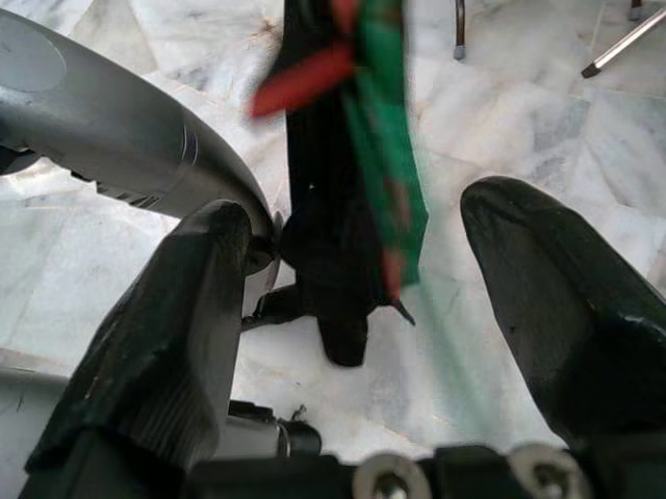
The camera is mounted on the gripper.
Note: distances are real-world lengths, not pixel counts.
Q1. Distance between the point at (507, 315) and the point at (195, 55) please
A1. 45.4 inches

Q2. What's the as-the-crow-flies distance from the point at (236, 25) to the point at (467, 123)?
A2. Best guess: 25.4 inches.

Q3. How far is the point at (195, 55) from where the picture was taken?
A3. I'd say 41.6 inches.

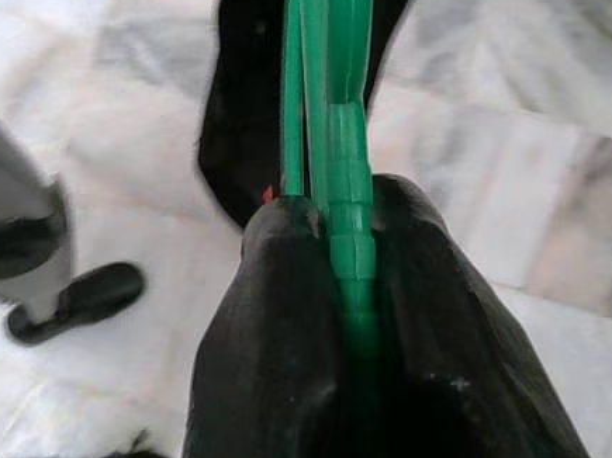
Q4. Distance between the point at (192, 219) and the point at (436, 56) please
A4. 19.0 inches

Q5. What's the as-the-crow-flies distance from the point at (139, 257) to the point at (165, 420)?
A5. Best guess: 8.7 inches.

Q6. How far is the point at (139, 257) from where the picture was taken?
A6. I'd say 30.9 inches.

